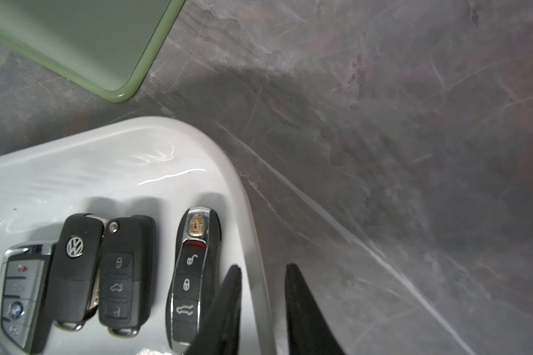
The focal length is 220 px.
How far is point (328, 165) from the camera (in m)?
0.15
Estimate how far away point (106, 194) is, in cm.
16.9
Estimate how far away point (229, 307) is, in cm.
7.7
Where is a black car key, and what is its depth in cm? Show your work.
Location: (129, 234)
Endpoints: (100, 273), (151, 277)
Size in the image = √((151 − 100)² + (277 − 273)²) = 51 px
Real size ≈ 3.3 cm
Distance from the camera = focal length × real size / size in the image = 220 × 3.3 / 51 = 14.2 cm
